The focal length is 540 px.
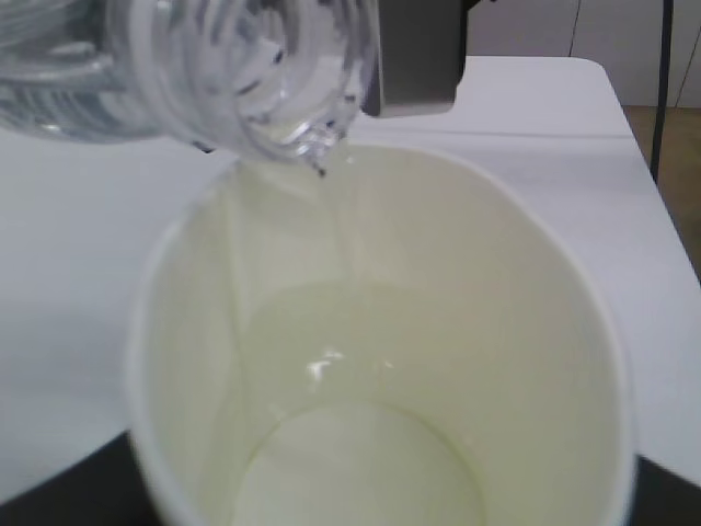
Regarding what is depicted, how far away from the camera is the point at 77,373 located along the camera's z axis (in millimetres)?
240

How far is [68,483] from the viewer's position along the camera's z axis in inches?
2.77

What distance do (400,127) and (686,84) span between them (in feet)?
5.618

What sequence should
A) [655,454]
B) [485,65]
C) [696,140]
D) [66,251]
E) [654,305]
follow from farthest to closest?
1. [696,140]
2. [485,65]
3. [66,251]
4. [654,305]
5. [655,454]

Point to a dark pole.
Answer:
(664, 78)

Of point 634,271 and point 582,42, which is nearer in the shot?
point 634,271

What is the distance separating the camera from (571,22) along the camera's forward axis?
63.36 inches

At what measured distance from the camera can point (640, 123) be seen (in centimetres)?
167.3

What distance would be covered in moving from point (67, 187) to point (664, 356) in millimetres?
363

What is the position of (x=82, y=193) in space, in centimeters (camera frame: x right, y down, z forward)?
(-17.9, -3.4, 36.2)

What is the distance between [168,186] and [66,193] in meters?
0.068

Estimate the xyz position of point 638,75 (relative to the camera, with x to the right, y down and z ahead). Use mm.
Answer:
(890, -527, 1685)

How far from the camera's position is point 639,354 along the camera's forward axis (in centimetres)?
23.1

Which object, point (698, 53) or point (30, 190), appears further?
point (698, 53)

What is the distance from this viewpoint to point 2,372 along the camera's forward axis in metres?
0.244

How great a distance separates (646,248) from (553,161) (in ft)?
0.311

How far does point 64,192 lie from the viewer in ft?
1.197

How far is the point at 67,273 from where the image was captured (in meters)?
0.296
